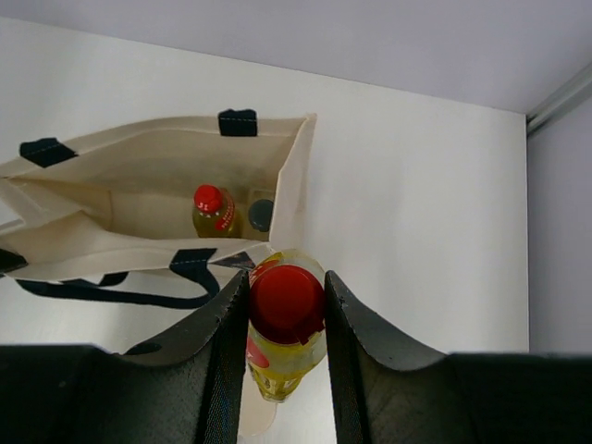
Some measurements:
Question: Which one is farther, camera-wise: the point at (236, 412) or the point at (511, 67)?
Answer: The point at (511, 67).

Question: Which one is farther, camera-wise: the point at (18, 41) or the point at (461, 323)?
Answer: The point at (18, 41).

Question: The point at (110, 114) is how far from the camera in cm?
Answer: Approximately 62.2 centimeters.

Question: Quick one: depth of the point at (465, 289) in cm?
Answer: Approximately 57.9 centimeters.

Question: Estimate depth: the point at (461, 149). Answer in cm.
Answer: Approximately 64.8 centimeters.

